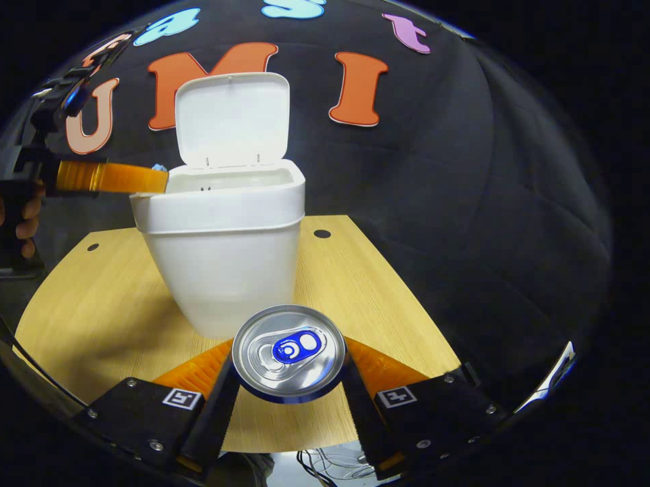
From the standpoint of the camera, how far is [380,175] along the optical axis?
69.4cm

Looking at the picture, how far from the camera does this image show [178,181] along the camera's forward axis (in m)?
0.281

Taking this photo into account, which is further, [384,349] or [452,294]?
[452,294]

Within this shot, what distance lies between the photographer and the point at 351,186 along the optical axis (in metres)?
0.711

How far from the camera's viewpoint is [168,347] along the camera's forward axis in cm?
27.6

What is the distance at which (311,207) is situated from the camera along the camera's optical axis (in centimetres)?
74.4

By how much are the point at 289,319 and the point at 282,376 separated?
4.1 cm

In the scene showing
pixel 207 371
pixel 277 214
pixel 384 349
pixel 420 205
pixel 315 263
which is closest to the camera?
pixel 207 371

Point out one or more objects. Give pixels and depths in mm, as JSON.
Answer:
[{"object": "pop can", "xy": [288, 351], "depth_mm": 109}, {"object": "wooden table", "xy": [393, 304], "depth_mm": 454}]

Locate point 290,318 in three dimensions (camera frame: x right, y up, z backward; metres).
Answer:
(-0.020, -0.053, -0.126)

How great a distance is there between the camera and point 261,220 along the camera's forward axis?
0.201 meters

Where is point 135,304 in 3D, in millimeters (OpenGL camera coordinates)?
(-423, -159, -333)

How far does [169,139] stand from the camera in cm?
41.2

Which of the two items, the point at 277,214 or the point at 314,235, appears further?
the point at 314,235

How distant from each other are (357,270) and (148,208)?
47.8cm

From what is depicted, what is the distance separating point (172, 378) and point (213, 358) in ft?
0.108

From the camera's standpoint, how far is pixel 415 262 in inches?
33.52

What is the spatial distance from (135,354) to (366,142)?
2.768ft
